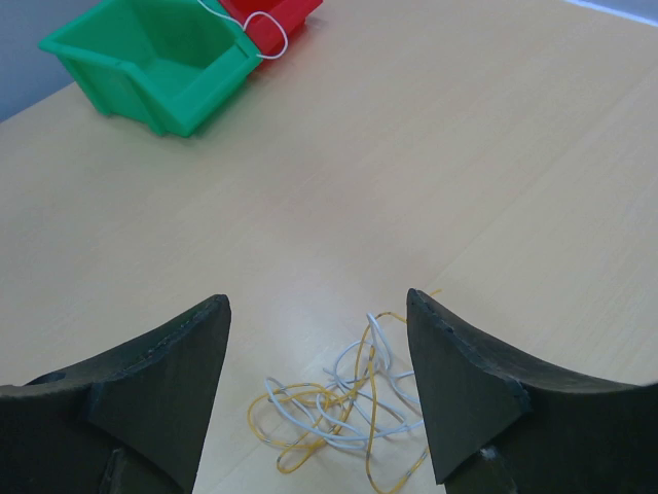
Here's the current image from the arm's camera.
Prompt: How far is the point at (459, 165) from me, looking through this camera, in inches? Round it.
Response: ~13 inches

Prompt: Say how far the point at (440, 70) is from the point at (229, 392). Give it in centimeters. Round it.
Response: ~35 centimeters

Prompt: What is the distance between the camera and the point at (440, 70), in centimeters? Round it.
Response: ~40 centimeters

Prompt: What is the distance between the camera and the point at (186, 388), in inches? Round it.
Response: ~4 inches

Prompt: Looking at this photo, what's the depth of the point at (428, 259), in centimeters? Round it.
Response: ~28 centimeters

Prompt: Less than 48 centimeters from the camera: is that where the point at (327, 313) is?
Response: yes

